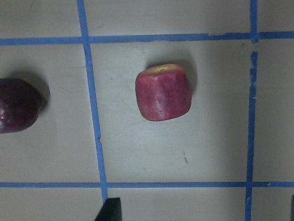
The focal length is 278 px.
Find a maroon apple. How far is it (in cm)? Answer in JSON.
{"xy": [10, 106], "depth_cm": 35.9}
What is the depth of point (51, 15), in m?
0.386
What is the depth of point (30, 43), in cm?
39.9
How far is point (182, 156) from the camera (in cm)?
44.4
